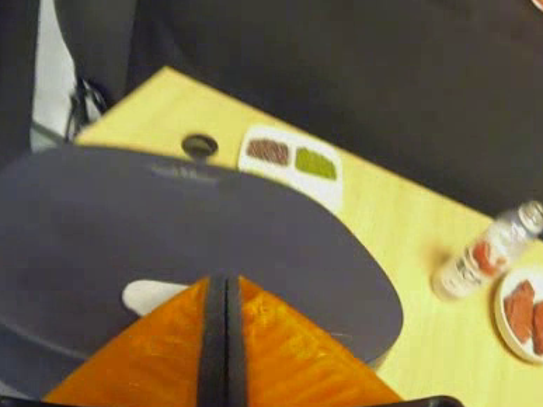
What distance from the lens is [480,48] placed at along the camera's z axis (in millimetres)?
572

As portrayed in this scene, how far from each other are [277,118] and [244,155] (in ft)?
0.78

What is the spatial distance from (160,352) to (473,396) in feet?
1.74

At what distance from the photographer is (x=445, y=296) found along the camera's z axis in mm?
578

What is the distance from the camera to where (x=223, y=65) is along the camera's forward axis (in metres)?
0.82

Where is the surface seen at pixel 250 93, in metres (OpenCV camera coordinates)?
(-0.040, -0.243, 0.847)

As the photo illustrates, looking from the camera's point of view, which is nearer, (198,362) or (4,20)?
(198,362)

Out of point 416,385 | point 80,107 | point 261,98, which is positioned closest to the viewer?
point 416,385

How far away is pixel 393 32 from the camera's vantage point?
61.8 centimetres

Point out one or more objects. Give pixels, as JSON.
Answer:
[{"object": "pale button", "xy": [152, 292]}]

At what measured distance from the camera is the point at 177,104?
743mm

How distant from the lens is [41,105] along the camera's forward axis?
1181 millimetres

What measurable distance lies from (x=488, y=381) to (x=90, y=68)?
3.696 ft

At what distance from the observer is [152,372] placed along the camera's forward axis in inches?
3.83

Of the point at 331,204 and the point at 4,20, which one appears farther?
the point at 4,20

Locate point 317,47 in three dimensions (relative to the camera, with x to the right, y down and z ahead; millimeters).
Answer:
(82, -291, 700)

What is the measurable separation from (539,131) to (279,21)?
487 millimetres

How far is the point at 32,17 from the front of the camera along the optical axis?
858mm
